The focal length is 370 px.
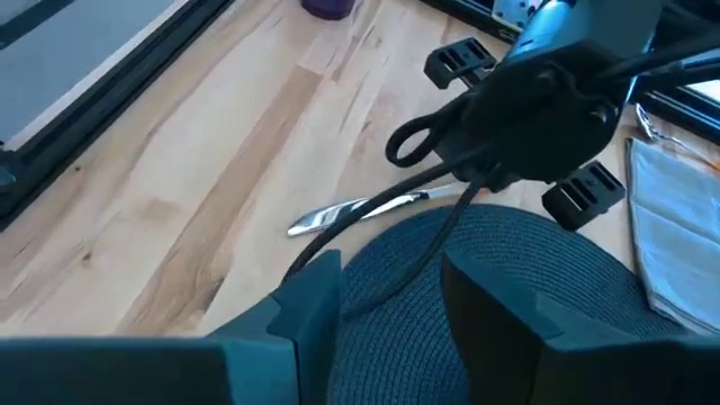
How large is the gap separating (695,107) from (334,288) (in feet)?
2.01

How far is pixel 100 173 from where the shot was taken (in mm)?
262

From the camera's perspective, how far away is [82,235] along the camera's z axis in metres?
0.24

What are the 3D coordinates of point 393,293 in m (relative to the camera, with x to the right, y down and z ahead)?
(0.023, 0.066, 0.277)

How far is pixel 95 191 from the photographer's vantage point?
0.840ft

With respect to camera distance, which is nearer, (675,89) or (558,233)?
(558,233)

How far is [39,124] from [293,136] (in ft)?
0.59

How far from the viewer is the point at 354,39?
396mm

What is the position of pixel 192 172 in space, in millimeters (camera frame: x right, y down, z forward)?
(-132, -26, 282)

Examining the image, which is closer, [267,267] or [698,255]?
[267,267]

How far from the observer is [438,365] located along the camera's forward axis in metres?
0.26

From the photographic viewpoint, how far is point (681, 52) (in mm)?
165

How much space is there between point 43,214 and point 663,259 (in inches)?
20.81

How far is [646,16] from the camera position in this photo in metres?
0.17

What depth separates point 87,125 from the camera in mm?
267

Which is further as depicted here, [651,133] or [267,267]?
[651,133]

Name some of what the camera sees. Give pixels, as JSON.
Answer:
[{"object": "silver blade", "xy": [349, 206]}]

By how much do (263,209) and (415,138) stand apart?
0.536 ft
